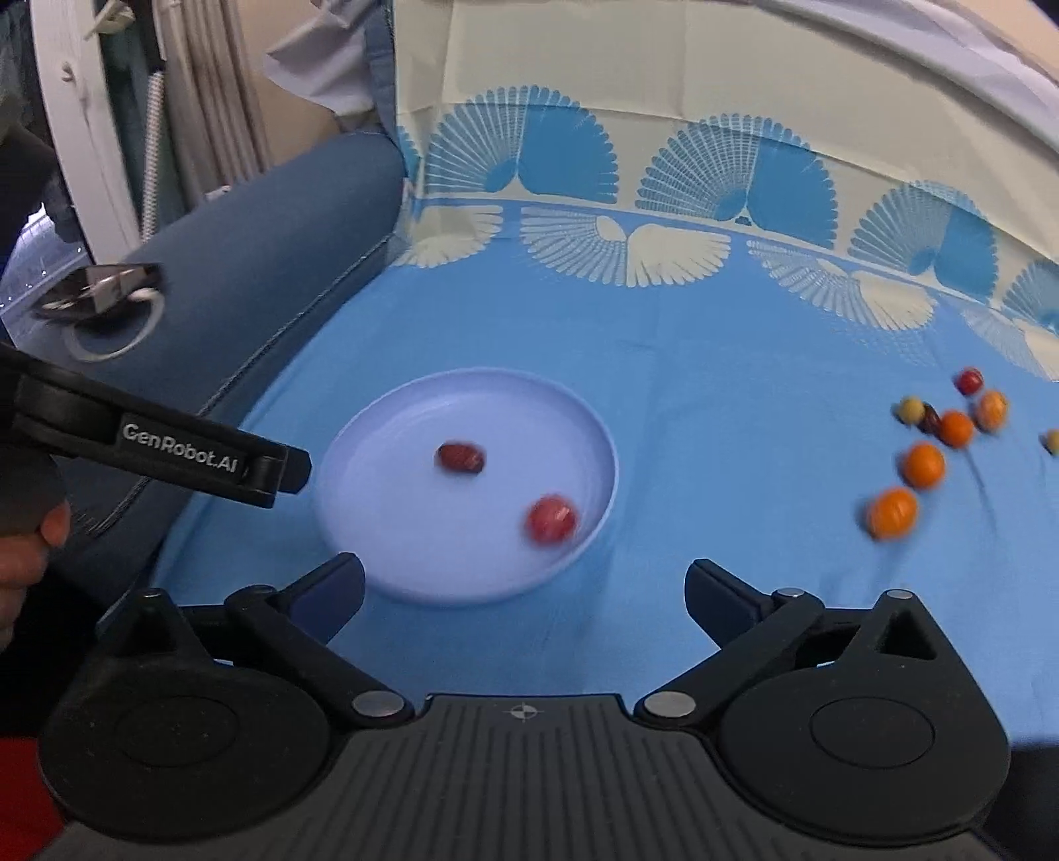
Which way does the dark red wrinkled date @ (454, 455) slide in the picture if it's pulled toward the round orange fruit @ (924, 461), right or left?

right

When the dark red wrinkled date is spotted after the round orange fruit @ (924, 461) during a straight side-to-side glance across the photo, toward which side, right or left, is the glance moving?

left

